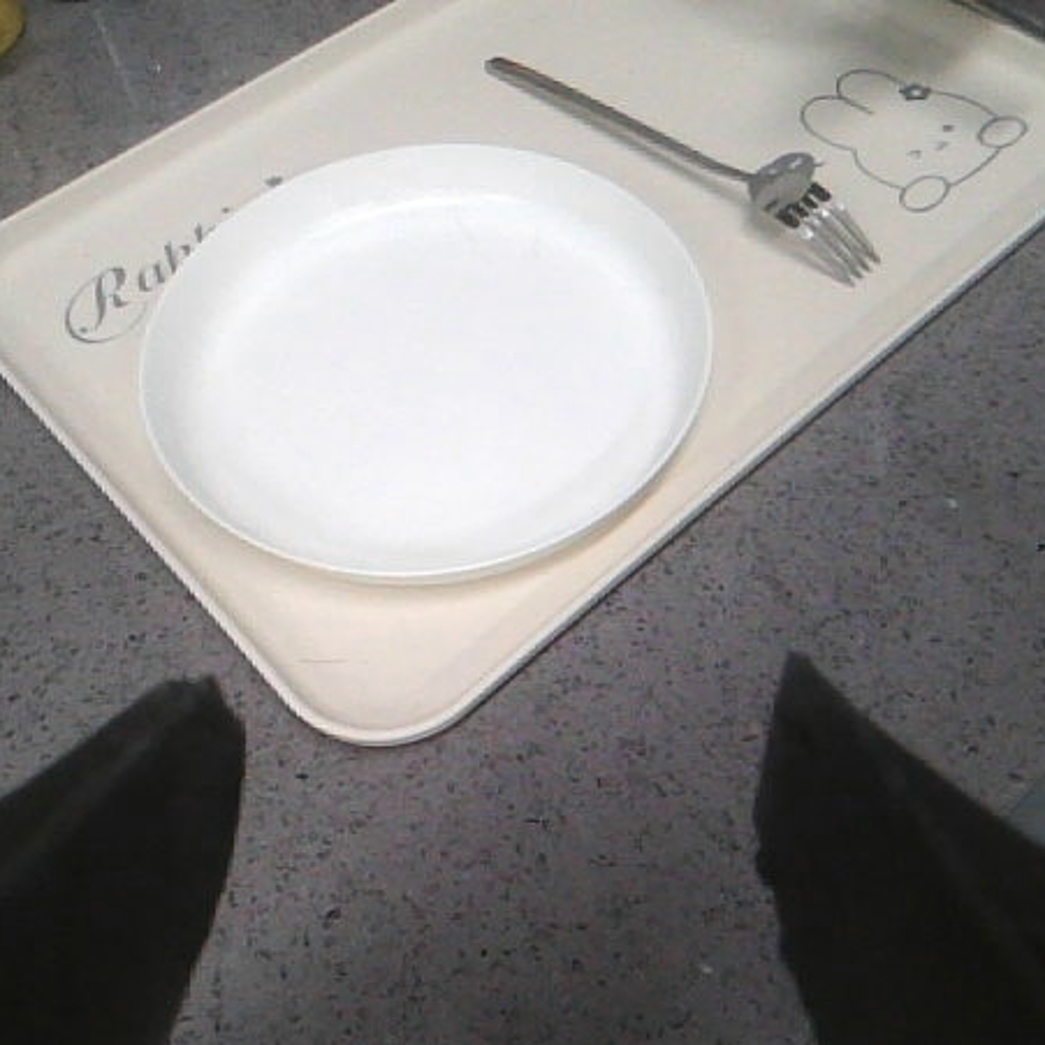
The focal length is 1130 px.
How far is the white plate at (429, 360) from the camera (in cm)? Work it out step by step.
Physical size ≈ 18.0 cm
Edges: (142, 363), (707, 363)
Size in pixels = 707 - 142 = 565 px
Distance = focal length · physical size / size in pixels = 1130 · 18.0 / 565 = 36.0 cm
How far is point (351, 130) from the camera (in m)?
0.46
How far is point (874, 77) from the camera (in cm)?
45.3
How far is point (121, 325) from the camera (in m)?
0.40
